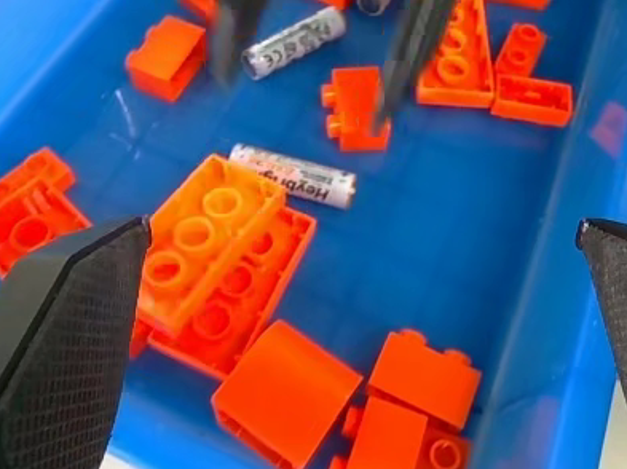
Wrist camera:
Operator: Estimate the camera's range to the spot at pixel x=378, y=305. Measure in cm.
Robot: 21.4 centimetres
Operator: Determine whether the spot at pixel x=554, y=428 or the batteries at pixel x=292, y=173 is closer to the camera.
Robot: The spot at pixel x=554, y=428
Operator: Which of these two is further from the camera: the spot at pixel x=43, y=198, the spot at pixel x=241, y=88?
Robot: The spot at pixel x=241, y=88
Operator: Estimate how far from the lens the spot at pixel x=48, y=123 is. Measure in cm.
Robot: 23.9 centimetres
Operator: please estimate depth for the spot at pixel x=565, y=204
Measure in cm.
Robot: 22.0 centimetres
Operator: Using depth, how far is the spot at pixel x=48, y=123 from the batteries at pixel x=292, y=173, in cm?
Robot: 9.8 centimetres
Operator: Need depth of the spot at pixel x=222, y=42 from the camera. Measure in cm.
Robot: 22.0 centimetres
